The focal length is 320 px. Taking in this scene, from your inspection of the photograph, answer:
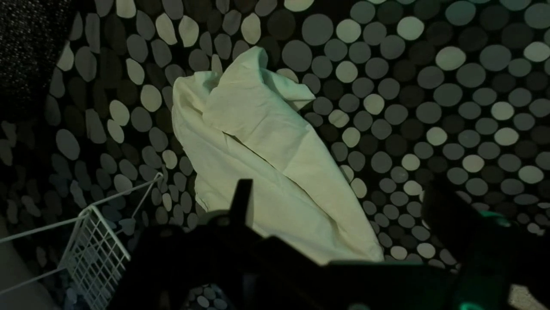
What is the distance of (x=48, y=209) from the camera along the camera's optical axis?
1035mm

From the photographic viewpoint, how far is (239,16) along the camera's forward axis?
502mm

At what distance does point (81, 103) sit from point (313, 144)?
641mm

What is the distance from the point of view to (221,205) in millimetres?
579

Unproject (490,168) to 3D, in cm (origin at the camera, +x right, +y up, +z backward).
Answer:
(25.2, -1.3, -37.3)

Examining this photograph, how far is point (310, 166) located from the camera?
48.4 cm

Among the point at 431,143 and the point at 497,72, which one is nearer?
the point at 497,72

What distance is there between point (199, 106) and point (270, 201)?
190mm

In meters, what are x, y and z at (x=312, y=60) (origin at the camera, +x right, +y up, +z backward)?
(0.050, 0.138, -0.451)

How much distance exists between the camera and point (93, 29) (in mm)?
702

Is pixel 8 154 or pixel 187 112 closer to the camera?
pixel 187 112

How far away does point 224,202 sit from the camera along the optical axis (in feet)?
1.879

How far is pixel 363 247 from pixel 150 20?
1.862 ft

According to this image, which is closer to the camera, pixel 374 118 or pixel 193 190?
pixel 374 118

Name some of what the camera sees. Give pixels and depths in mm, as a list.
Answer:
- pillow case (275,159): 501 mm

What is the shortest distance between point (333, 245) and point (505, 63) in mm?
326

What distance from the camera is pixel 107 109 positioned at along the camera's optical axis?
74.9 cm

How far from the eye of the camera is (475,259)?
88 millimetres
